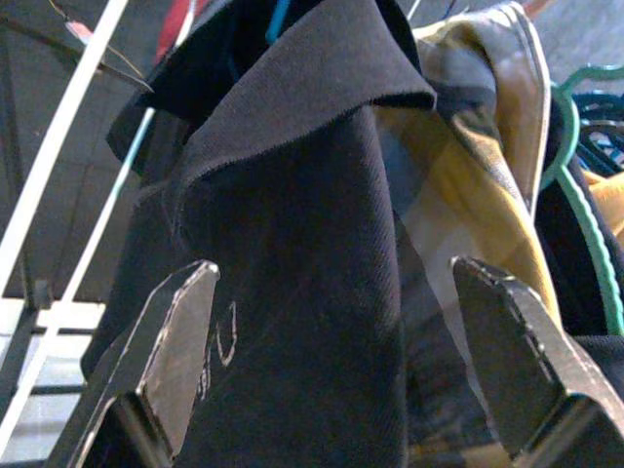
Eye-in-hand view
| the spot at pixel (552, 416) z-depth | 6.7 centimeters |
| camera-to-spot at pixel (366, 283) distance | 11.1 centimeters |
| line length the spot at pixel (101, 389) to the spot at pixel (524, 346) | 7.6 centimeters |
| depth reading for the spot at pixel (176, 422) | 7.8 centimeters |
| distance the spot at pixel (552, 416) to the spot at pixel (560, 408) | 0.3 centimeters |
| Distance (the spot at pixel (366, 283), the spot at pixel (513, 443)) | 5.0 centimeters |
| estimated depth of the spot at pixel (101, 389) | 6.5 centimeters |
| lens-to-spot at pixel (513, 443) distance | 7.7 centimeters |
